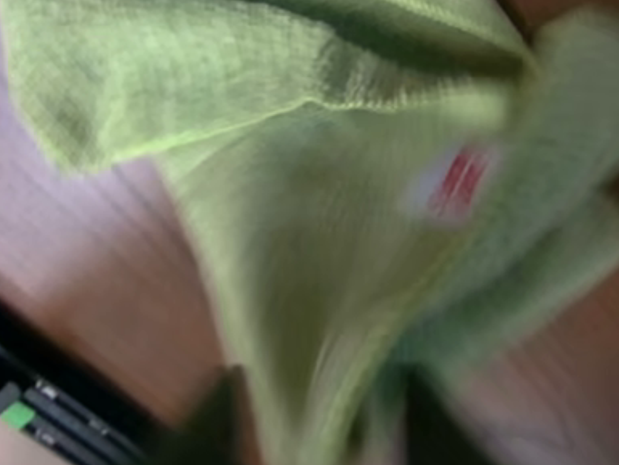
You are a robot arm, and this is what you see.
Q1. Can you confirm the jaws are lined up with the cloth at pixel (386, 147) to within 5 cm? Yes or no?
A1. yes

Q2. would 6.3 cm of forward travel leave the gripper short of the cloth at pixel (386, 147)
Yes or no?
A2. yes

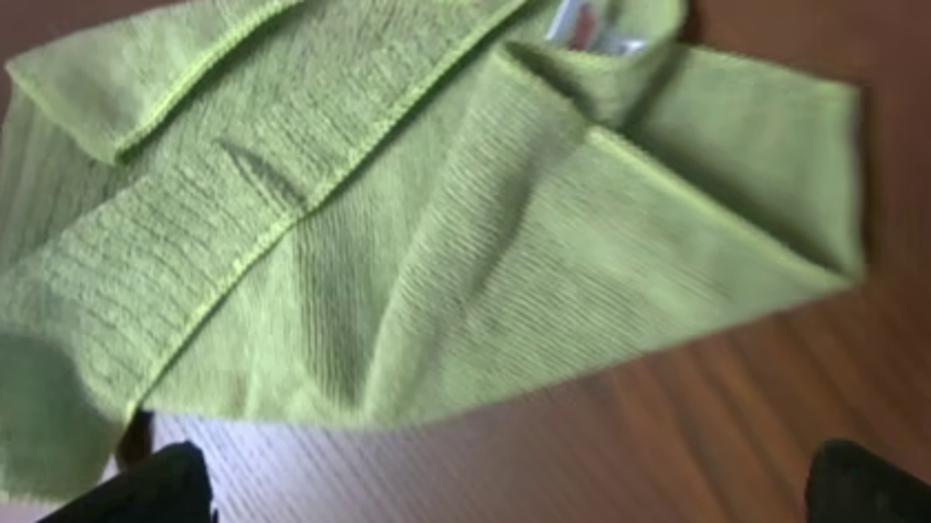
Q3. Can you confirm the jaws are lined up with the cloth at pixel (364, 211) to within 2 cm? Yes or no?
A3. no

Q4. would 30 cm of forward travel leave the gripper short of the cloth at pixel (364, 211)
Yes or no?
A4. no

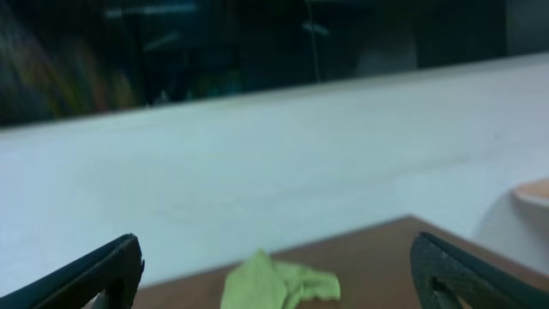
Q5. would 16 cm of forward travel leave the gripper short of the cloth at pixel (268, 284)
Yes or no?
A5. yes

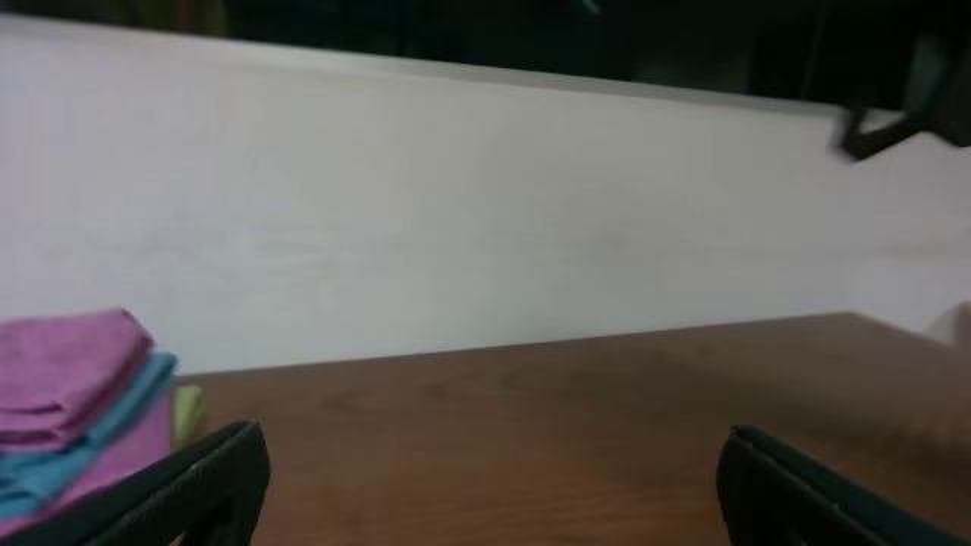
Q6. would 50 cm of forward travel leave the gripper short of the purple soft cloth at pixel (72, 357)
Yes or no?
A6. no

